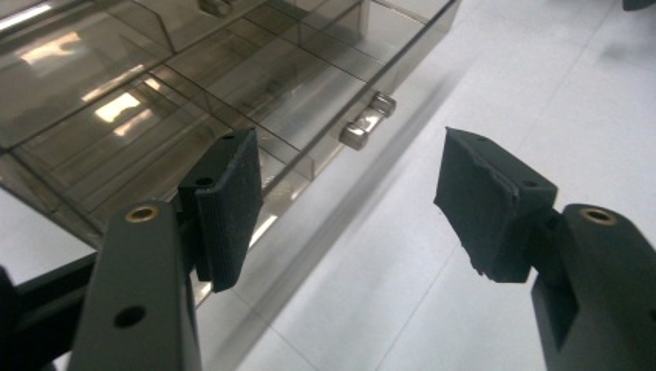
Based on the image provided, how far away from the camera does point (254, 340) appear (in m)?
0.147

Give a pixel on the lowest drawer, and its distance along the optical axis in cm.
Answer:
(256, 85), 19.6 cm

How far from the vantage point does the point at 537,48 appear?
0.262 m

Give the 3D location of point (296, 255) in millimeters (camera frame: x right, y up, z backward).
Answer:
(-16, -35, -169)

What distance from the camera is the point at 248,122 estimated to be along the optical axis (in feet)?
0.682

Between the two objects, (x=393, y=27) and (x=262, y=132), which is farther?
(x=393, y=27)

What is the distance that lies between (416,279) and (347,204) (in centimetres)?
5.3

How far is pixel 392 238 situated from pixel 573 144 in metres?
0.136

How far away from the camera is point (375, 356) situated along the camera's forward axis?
0.471ft

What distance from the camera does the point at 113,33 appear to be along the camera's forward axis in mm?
123

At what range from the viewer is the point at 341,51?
252 mm

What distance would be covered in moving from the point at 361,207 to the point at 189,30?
11.8 cm

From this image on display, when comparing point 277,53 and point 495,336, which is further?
point 277,53

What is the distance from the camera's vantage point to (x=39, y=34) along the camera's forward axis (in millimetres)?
105

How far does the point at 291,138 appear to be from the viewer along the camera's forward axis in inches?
8.30

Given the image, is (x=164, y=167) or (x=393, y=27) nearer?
(x=164, y=167)

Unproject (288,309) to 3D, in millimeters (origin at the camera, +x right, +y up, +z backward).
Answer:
(-18, -57, -154)

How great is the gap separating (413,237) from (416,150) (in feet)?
0.191
